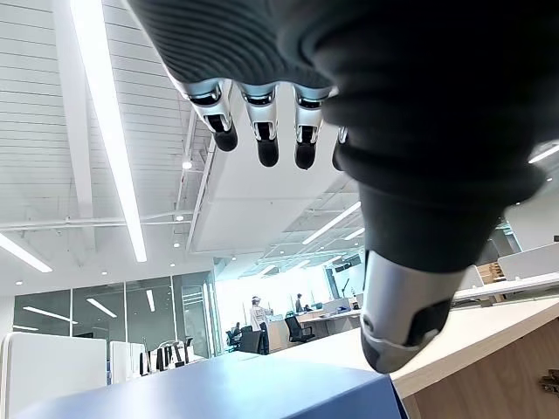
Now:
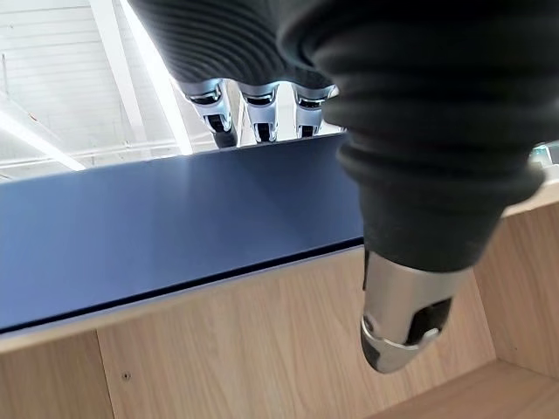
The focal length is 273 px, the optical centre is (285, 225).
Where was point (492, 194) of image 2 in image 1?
on the gripper
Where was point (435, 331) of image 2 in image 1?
on the gripper
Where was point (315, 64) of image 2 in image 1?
on the gripper
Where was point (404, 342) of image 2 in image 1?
on the gripper
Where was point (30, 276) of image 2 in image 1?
out of view
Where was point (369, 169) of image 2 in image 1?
on the gripper
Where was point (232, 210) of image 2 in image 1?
out of view
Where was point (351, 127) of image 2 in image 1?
on the gripper
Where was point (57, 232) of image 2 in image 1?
out of view
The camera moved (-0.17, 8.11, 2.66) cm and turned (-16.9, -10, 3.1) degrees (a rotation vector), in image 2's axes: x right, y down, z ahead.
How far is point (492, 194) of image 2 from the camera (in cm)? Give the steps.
Match in image 1: it moves with the camera, so can't triangulate
Depth by eye ≈ 5.4 cm
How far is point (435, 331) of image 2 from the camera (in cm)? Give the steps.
Match in image 1: it moves with the camera, so can't triangulate
Depth by eye ≈ 7.7 cm
